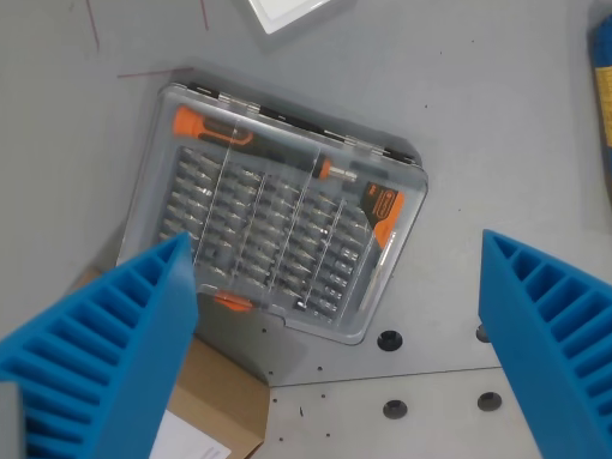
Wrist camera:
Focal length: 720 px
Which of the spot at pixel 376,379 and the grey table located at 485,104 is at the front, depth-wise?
The grey table located at 485,104 sits closer.
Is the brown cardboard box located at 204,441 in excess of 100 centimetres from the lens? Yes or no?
no
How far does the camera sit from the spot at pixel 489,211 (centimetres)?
About 47.2 centimetres from the camera.
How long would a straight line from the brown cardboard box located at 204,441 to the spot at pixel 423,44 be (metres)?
0.285 metres or so.
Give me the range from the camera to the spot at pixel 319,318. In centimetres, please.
It's roughly 48.4 centimetres from the lens.
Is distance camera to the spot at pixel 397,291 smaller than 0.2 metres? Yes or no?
no
